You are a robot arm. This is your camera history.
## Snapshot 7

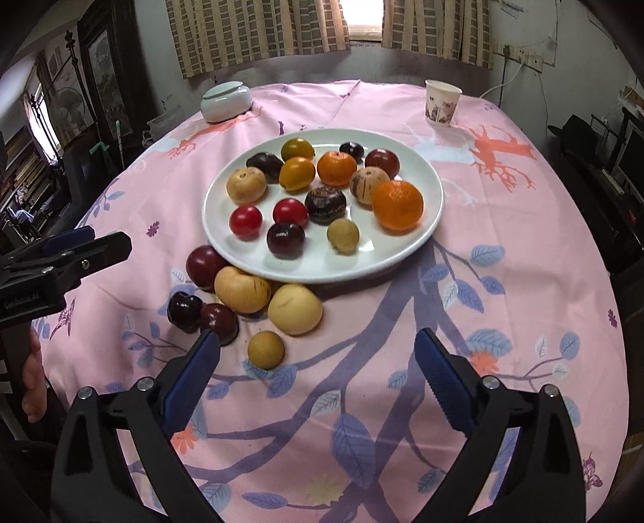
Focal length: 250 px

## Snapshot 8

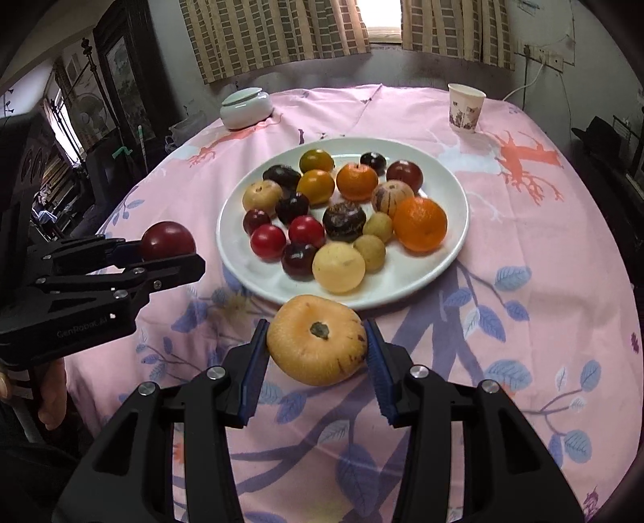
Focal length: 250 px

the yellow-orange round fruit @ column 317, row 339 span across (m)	0.04
